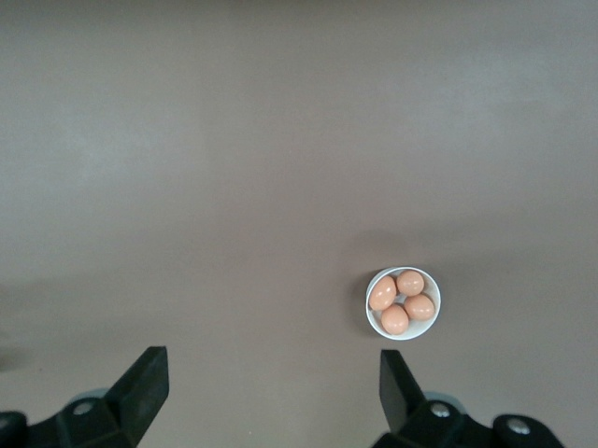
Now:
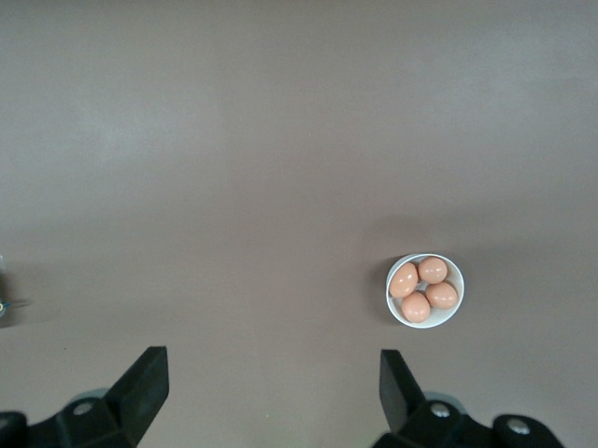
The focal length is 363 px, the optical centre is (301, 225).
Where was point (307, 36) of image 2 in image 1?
[287, 59]
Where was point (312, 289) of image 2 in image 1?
[294, 304]
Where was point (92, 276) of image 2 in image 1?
[71, 294]
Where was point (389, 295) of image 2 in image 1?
[368, 308]
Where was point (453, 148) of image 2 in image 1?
[427, 166]
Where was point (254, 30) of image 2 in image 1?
[236, 53]
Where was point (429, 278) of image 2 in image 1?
[407, 291]
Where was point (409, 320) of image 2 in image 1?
[389, 332]
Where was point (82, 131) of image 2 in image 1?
[64, 148]
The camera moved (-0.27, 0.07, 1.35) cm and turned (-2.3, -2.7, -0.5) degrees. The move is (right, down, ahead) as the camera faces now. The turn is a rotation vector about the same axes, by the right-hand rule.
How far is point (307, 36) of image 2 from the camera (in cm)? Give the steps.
Same point in image 1: (287, 59)
Lens distortion: small
Without the rotation = (287, 59) rotated by (2.3, 2.7, 0.5) degrees = (306, 41)
Shift in y = 41 − 36 = 5 px, too small to triangulate
Estimated depth ≈ 51.1 cm
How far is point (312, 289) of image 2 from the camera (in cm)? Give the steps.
Same point in image 1: (294, 304)
Lens distortion: small
Without the rotation = (294, 304) rotated by (2.3, 2.7, 0.5) degrees = (310, 289)
Shift in x = 310 − 312 = -2 px, too small to triangulate
Estimated depth ≈ 58.6 cm
